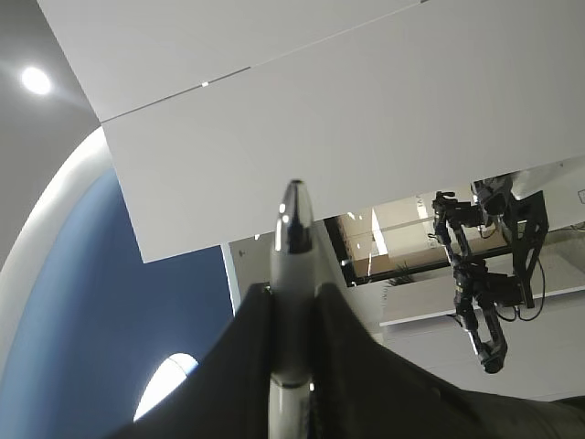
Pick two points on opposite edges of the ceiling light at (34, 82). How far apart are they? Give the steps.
Actual size: about 16.2 cm
Opposite edges: (27, 90), (45, 72)
Size in pixels = sqrt((45 - 27)^2 + (90 - 72)^2) = 25 px
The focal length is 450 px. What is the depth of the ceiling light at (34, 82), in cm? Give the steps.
Depth = focal length * actual size / size in pixels = 450 * 16.2 / 25 = 291.6 cm
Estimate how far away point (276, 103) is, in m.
1.128
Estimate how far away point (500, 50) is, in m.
1.008
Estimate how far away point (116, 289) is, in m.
2.589
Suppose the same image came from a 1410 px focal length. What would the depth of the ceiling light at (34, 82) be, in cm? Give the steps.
Depth = focal length * actual size / size in pixels = 1410 * 16.2 / 25 = 913.7 cm
